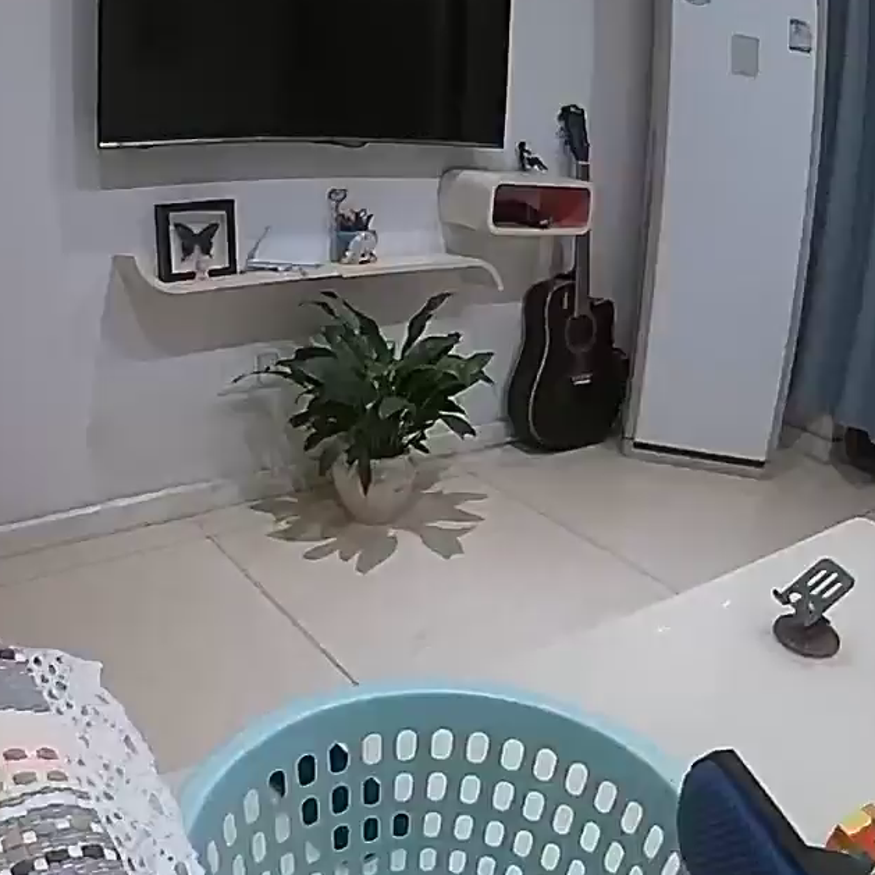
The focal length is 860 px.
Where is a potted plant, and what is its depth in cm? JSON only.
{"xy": [372, 399], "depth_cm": 185.5}
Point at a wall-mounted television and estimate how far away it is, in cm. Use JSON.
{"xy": [255, 10], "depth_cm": 164.0}
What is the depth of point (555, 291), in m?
2.405
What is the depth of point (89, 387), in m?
1.870
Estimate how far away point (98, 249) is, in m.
1.757
